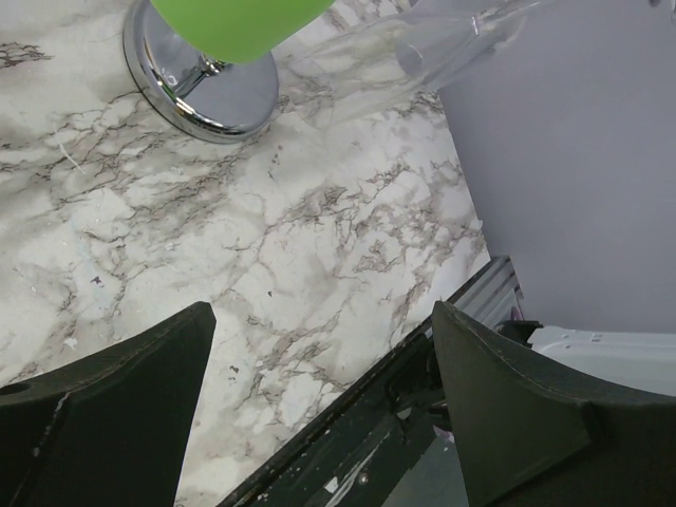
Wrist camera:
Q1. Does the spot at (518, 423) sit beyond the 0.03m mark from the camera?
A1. yep

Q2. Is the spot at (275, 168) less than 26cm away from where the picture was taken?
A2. nope

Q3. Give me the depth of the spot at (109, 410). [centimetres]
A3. The spot at (109, 410) sits about 8.1cm away.

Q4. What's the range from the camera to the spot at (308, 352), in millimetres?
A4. Estimated at 433mm.

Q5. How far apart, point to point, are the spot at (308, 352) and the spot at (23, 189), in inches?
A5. I'd say 11.0in.

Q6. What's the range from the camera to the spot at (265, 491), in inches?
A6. I'd say 14.8in.

